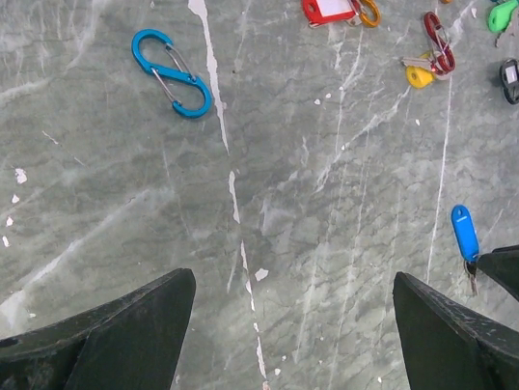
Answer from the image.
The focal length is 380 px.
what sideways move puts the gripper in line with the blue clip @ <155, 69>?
0.084 m left

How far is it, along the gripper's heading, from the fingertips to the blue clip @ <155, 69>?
0.113 m

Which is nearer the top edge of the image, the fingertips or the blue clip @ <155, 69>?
the blue clip @ <155, 69>

